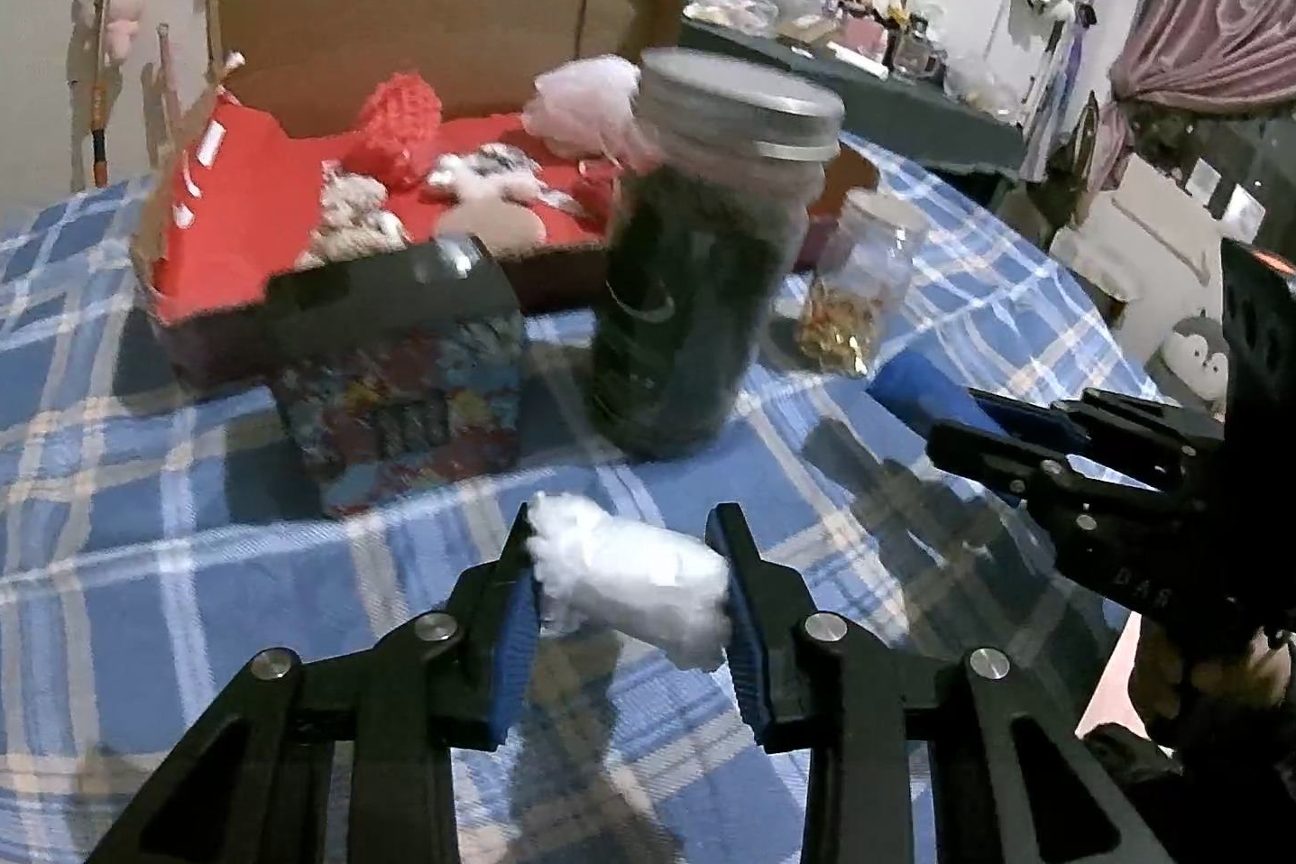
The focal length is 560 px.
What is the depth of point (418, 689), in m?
0.063
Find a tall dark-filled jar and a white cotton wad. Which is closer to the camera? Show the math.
Tall dark-filled jar: at (704, 255), depth: about 14.1 cm
White cotton wad: at (632, 571), depth: about 9.5 cm
Comparison: 9.5 < 14.1
Closer: white cotton wad
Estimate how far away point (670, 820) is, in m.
0.106
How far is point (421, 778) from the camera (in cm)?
4.8
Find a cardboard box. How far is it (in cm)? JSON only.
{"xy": [452, 30], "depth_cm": 33.6}
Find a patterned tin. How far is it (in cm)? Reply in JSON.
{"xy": [407, 399], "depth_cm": 13.6}
